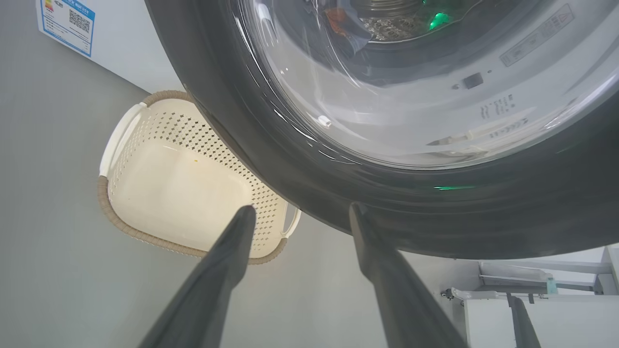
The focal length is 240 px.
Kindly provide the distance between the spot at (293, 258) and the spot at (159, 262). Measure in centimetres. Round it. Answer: 30
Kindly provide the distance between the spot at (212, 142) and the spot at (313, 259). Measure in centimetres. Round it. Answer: 39
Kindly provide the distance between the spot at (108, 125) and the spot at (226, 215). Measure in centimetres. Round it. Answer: 27
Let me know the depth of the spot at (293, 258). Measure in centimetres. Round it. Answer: 59
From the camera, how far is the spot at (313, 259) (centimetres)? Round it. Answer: 63
